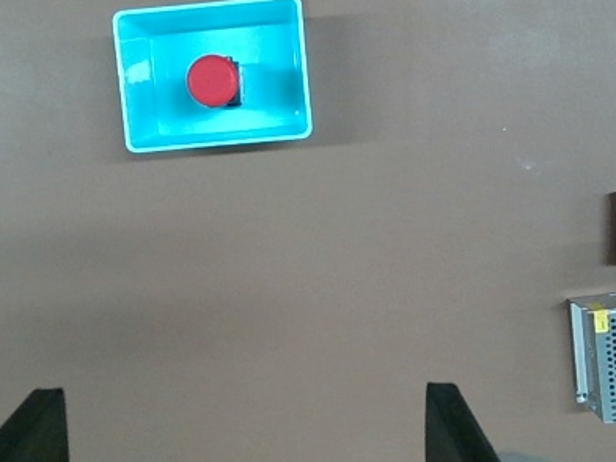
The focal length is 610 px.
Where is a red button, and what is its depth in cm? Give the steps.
Location: (212, 82)
Edges: (186, 80), (241, 80)
Size in the image = 241 − 186 = 55 px
Physical size ≈ 4.1 cm
Depth = focal length × physical size / size in the image = 610 × 4.1 / 55 = 45.5 cm
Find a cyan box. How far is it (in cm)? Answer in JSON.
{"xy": [137, 110], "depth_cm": 49.8}
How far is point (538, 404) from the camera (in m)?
0.552
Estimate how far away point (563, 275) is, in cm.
54.2
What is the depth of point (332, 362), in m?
0.556
